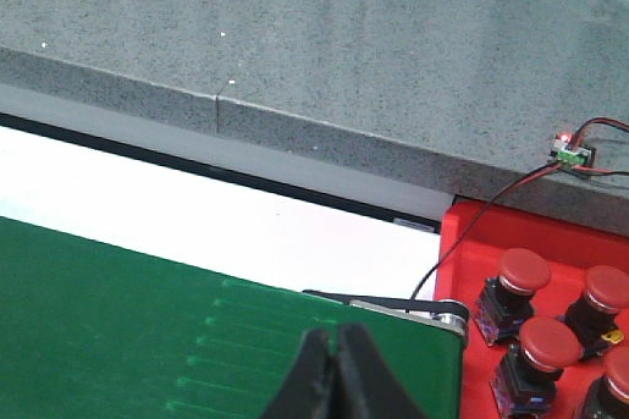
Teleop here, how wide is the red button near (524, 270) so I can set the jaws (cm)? around 3.4cm
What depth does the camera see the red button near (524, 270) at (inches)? around 16.9in
